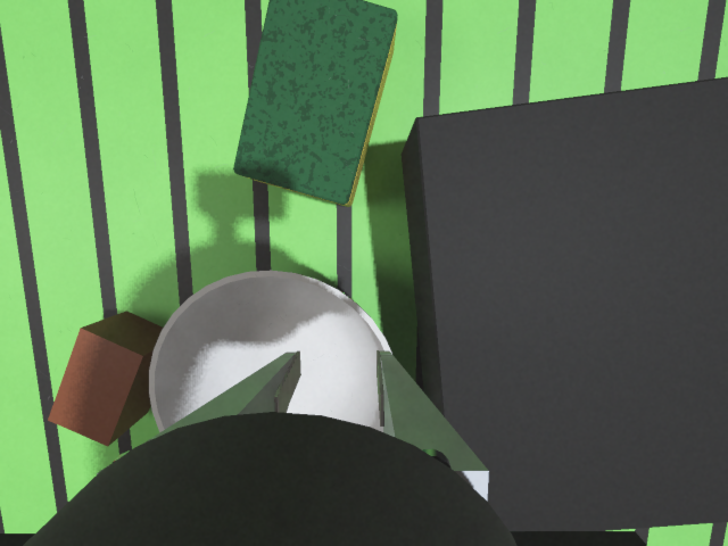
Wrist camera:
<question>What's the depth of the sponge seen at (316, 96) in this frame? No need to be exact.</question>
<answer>about 0.16 m</answer>
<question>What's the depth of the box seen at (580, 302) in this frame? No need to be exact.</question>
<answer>about 0.14 m</answer>
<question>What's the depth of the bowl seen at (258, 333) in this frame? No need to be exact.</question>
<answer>about 0.21 m</answer>
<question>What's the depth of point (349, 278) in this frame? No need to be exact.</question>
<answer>about 0.21 m</answer>
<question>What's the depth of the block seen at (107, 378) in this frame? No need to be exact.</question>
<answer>about 0.19 m</answer>
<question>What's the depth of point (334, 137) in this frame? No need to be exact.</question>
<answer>about 0.16 m</answer>
